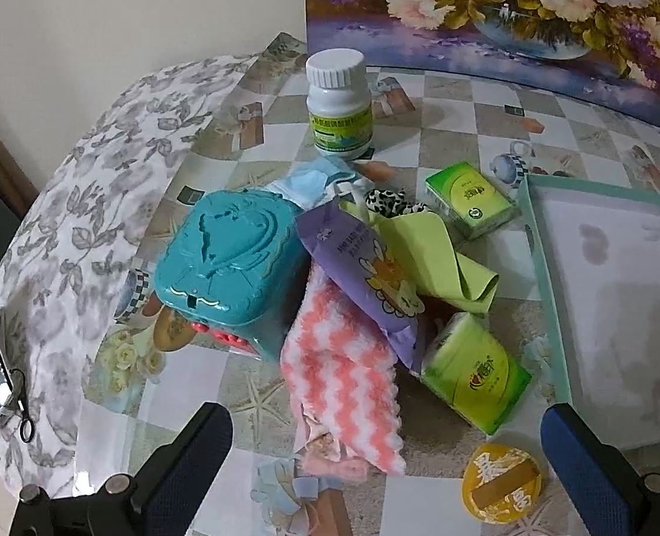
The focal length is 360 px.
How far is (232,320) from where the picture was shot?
0.581 feet

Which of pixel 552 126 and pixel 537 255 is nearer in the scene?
pixel 537 255

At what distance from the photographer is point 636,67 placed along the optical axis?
0.321 m

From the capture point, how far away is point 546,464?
0.178 metres

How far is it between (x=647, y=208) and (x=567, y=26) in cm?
27.9

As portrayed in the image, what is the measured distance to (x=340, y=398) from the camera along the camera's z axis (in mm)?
192

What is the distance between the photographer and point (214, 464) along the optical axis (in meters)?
0.090

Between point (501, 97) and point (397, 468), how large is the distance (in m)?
0.440

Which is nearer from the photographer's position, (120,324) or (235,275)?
(235,275)

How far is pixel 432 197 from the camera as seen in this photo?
1.000 feet

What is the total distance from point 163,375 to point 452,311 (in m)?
0.214

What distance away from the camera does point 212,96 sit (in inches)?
18.66

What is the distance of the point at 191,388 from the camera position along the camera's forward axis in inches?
9.57

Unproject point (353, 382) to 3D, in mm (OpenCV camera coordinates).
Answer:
(12, 64, 196)

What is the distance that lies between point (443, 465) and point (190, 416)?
177 millimetres

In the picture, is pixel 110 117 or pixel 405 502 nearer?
pixel 405 502

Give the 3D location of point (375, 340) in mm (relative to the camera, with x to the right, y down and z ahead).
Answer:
(23, 36, 178)

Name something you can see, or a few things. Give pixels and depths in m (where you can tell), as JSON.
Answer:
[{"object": "purple pouch", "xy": [369, 275], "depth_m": 0.180}, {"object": "pink-and-white wavy cloth", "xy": [343, 363]}]
